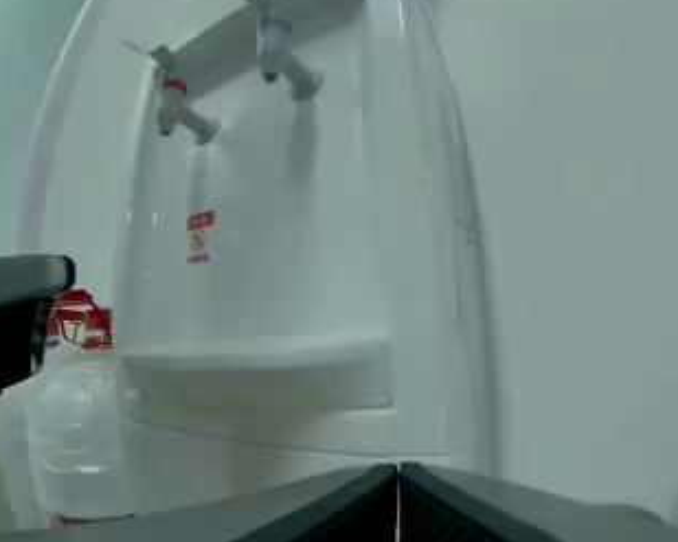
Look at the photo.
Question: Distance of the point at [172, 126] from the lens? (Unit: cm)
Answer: approximately 26.6 cm

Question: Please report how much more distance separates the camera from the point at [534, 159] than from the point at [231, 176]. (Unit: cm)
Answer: approximately 11.9 cm

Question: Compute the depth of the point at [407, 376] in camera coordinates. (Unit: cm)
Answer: approximately 15.3 cm

